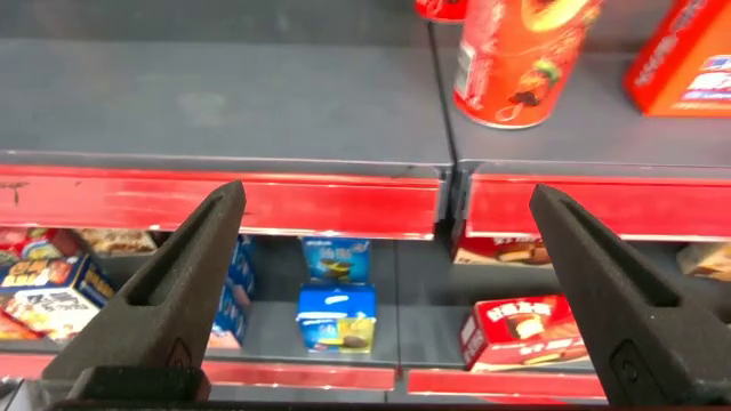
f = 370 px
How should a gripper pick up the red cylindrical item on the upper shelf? Grip its sides gently, keeping it upright
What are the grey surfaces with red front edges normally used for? Holding and displaying goods
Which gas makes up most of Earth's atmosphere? Nitrogen
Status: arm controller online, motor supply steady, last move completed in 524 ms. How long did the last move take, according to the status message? 524 ms
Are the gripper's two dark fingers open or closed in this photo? The gripper is open.
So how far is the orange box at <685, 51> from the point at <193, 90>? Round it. I'd say 32 cm.
